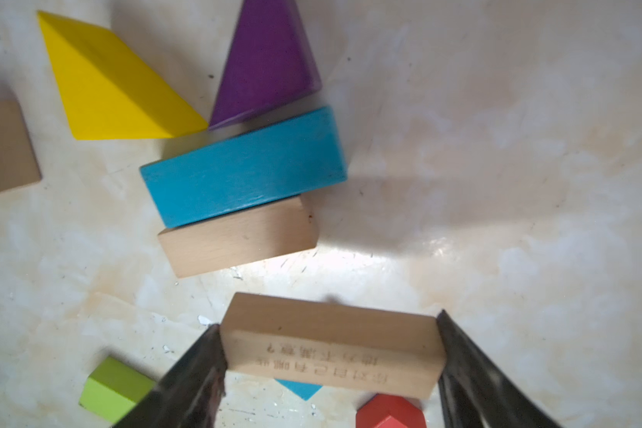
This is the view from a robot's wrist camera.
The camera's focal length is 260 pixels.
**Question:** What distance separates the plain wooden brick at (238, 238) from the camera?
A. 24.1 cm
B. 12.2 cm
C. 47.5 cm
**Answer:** B. 12.2 cm

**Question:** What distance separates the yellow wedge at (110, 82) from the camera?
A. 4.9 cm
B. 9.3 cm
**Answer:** B. 9.3 cm

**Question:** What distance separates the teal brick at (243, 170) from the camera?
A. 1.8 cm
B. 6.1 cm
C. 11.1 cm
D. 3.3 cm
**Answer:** C. 11.1 cm

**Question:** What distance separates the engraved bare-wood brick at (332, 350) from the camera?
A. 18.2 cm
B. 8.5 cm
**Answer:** B. 8.5 cm

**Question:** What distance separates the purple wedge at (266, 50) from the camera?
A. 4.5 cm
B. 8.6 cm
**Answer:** B. 8.6 cm

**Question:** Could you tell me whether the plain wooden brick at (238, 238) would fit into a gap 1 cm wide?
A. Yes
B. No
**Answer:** B. No

